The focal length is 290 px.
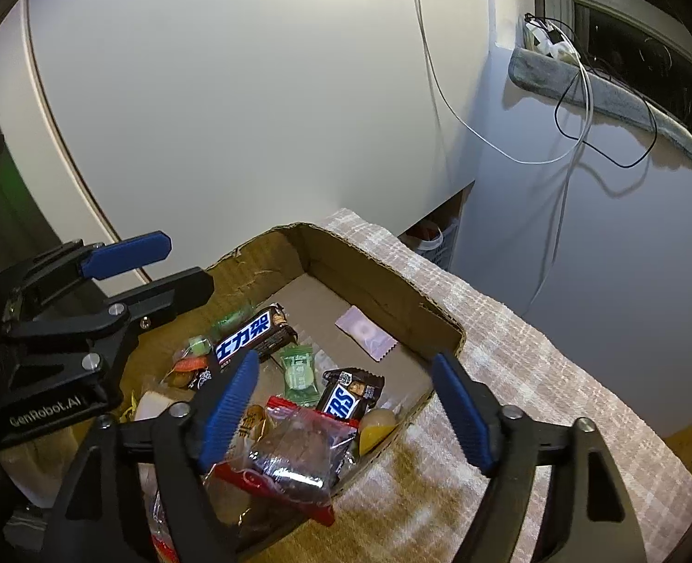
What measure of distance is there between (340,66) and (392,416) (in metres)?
0.303

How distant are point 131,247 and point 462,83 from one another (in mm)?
494

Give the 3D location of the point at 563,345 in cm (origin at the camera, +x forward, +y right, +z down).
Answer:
(58.3, 58.2, 17.3)

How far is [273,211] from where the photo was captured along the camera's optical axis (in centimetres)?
28.2

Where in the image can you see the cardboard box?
(374, 283)

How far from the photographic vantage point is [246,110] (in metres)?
0.199

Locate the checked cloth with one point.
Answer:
(526, 357)

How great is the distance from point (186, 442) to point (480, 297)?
0.772 feet

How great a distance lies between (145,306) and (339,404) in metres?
0.121

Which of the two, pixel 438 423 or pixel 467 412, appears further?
pixel 438 423

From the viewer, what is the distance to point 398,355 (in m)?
0.202

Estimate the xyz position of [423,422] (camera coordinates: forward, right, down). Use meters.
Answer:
(0.172, 0.053, 0.096)

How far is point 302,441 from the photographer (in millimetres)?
114

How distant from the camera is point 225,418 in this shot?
0.251 feet

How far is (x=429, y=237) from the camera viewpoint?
2.041ft

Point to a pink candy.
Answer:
(365, 334)

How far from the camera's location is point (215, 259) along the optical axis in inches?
10.35

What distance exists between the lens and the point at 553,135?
1.199 feet

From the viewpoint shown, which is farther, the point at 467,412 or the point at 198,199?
the point at 198,199

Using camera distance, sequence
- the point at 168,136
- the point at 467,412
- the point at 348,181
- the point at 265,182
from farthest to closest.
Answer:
the point at 348,181 > the point at 265,182 > the point at 168,136 > the point at 467,412
